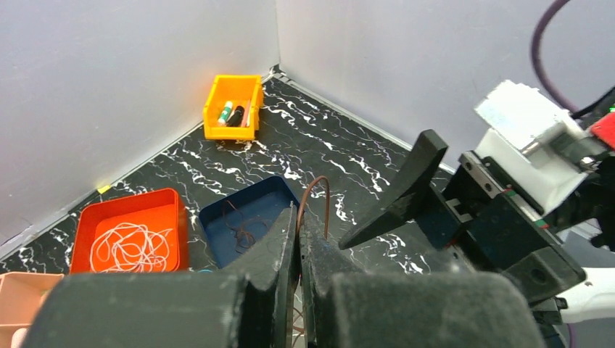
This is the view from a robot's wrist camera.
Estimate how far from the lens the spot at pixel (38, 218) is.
Seen from the camera, the spot at pixel (38, 218) lies at a depth of 649 millimetres.
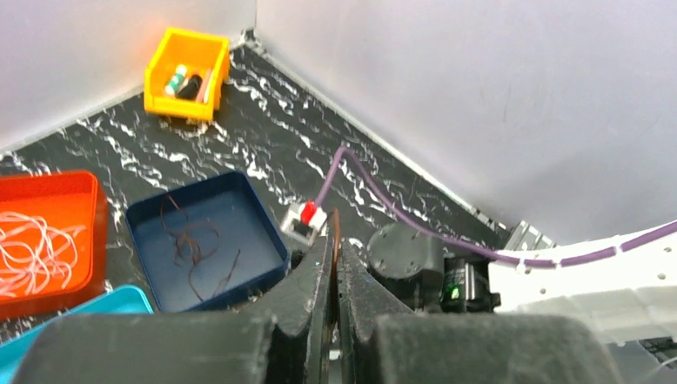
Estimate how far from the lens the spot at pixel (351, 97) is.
Seen from the camera, the spot at pixel (351, 97) lies at a depth of 824 millimetres.
